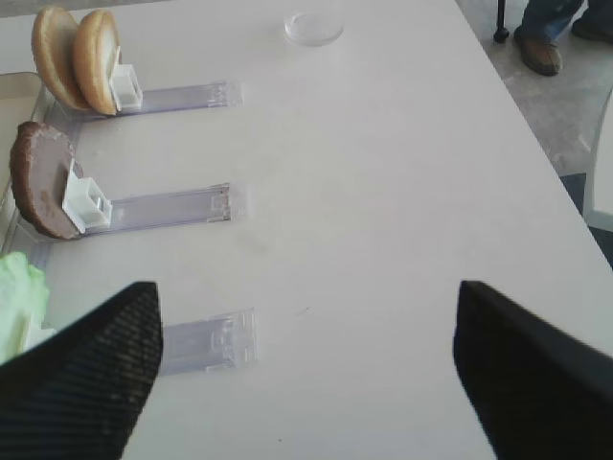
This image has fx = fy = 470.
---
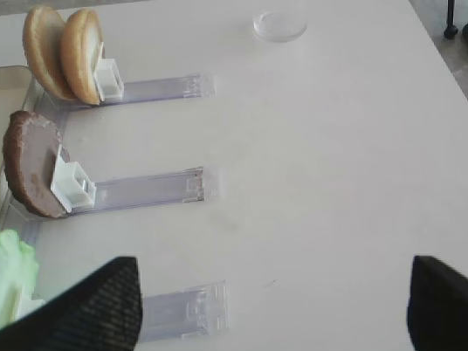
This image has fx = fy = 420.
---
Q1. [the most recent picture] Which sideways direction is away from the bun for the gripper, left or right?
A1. Right.

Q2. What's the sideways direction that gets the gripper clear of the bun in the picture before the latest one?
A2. Right.

